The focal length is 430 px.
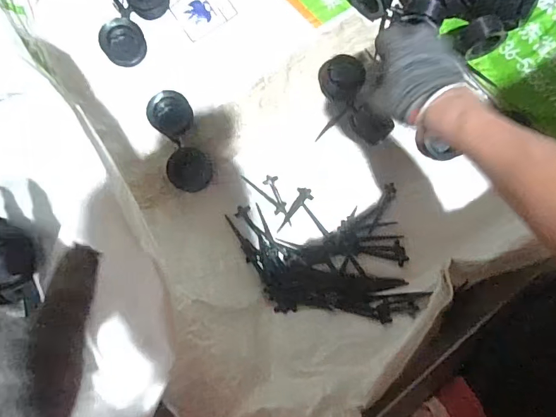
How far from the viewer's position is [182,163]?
592 millimetres

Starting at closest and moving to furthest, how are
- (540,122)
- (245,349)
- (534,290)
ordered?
(534,290) → (245,349) → (540,122)

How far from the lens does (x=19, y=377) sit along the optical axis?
8.70 inches

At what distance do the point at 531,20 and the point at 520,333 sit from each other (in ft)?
1.39

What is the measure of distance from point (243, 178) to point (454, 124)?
1.040 ft

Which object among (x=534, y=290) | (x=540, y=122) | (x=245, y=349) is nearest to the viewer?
(x=534, y=290)

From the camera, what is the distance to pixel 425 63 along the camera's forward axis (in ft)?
1.38

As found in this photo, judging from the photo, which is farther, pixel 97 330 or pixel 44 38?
pixel 44 38

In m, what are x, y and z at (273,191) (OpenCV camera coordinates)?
(-0.006, -0.024, 0.620)

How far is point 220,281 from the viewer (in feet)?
1.83

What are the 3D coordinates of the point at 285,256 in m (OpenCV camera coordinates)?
(0.011, 0.068, 0.607)

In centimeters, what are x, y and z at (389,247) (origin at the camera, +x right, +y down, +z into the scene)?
(15.4, 5.5, 59.0)

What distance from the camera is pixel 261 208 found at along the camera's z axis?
0.62m

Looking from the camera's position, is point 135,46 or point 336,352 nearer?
point 336,352

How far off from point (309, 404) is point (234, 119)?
1.273 ft

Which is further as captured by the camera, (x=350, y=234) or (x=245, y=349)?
(x=350, y=234)

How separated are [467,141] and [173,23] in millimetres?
455

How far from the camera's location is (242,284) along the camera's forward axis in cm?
57.3

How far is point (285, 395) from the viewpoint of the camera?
468 millimetres

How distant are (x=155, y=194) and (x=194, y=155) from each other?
7.5cm

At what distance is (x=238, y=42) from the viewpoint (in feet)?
2.08

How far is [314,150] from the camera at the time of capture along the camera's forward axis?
62.7 centimetres

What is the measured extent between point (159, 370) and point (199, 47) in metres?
0.45
